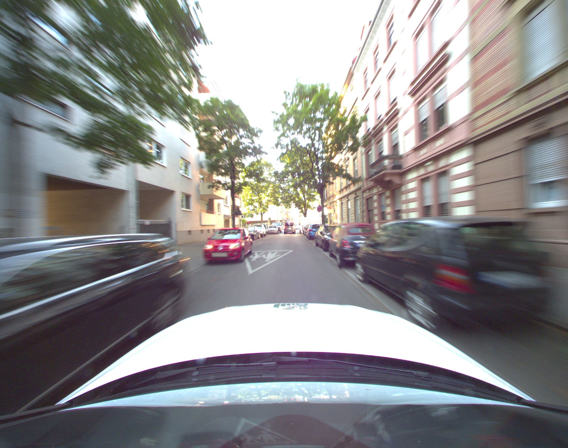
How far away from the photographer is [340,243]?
7277mm

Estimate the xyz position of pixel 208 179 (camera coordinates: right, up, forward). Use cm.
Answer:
(-881, 468, 2348)

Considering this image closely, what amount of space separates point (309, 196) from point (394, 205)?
855 inches

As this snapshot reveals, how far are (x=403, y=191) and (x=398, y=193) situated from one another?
3.16ft

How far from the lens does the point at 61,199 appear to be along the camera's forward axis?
1100 cm

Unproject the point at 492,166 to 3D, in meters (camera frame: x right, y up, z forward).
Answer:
(6.62, 1.80, 6.88)

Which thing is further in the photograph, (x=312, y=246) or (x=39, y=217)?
(x=312, y=246)

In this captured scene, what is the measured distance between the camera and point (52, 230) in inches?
304

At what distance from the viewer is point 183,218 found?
54.7 ft

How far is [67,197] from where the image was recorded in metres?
11.0

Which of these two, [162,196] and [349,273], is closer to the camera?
[349,273]

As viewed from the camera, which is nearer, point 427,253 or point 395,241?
point 427,253

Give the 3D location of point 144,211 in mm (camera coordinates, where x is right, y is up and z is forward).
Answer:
(-10493, 789, 15597)

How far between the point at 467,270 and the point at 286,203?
107ft

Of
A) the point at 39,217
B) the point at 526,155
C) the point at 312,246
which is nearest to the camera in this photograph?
the point at 526,155

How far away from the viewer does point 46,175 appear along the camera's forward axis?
7.58m

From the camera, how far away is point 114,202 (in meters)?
11.0

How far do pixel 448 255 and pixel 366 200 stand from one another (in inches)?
647

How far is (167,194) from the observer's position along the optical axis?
15608 millimetres

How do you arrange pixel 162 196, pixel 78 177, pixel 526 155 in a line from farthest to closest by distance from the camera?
pixel 162 196 → pixel 78 177 → pixel 526 155

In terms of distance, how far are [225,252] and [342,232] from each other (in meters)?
4.61

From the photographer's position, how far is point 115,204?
1101 centimetres

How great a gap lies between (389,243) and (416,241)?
2.76ft
